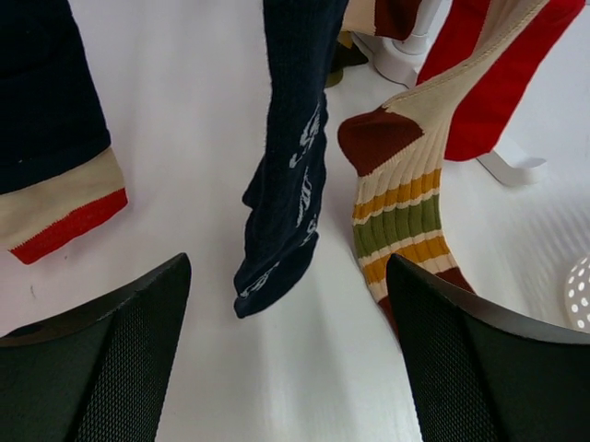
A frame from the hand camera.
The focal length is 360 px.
To reach the navy sock seen at (301, 28), the striped sock seen at (394, 145) would have to move horizontally in the image, toward the left.
Against the striped sock seen at (394, 145), in depth from the camera, the navy sock seen at (301, 28) is closer.
